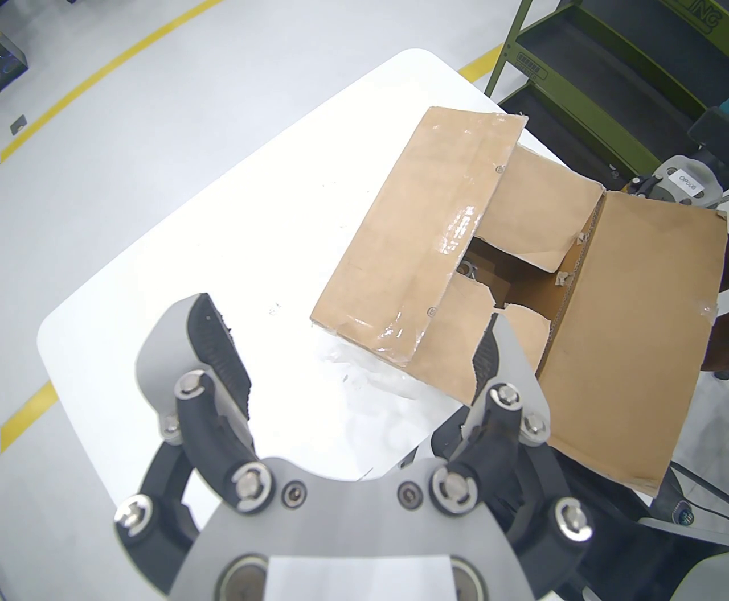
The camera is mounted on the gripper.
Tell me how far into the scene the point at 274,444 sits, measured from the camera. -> The camera sees the point at 274,444 at a depth of 423 millimetres.
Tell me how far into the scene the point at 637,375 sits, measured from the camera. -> The camera sees the point at 637,375 at a depth of 224 millimetres.
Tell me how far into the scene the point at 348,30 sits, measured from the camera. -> The camera sees the point at 348,30 at a depth of 1384 millimetres.
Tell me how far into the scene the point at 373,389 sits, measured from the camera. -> The camera sees the point at 373,389 at a depth of 433 millimetres.
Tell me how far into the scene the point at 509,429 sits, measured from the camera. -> The camera sees the point at 509,429 at a depth of 73 millimetres.
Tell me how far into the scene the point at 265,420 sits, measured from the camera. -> The camera sees the point at 265,420 at a depth of 430 millimetres.
